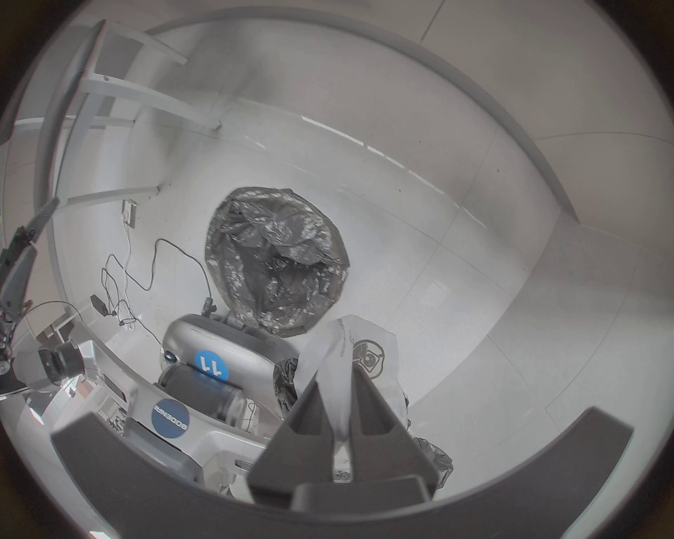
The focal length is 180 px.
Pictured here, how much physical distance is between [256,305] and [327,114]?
0.486 m

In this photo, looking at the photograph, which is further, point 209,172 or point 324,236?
point 209,172

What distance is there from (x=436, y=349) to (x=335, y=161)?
30.25 inches

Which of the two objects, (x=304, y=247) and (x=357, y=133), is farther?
(x=357, y=133)

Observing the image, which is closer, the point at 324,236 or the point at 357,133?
the point at 324,236

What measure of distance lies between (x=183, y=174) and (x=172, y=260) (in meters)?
0.320

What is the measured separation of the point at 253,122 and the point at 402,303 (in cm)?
70.6

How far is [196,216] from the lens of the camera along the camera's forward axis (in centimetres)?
48.3

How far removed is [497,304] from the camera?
576 millimetres

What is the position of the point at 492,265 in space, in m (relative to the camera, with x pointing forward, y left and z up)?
(0.518, -0.544, 0.016)

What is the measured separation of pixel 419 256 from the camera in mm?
517

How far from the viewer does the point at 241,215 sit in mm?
249

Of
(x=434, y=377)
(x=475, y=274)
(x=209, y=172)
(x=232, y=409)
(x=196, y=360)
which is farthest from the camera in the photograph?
(x=434, y=377)

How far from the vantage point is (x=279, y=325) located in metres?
0.309

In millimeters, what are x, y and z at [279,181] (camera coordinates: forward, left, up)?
(450, 156, 239)

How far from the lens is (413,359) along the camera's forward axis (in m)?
0.676

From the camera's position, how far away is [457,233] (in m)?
0.486

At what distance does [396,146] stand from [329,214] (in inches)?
10.09

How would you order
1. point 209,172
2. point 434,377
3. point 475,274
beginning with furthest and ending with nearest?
point 434,377, point 475,274, point 209,172

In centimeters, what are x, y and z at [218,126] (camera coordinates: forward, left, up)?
(38.2, 34.6, 41.5)

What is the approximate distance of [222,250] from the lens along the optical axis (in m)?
0.265

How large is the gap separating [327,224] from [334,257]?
47 mm

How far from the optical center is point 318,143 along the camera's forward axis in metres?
0.413
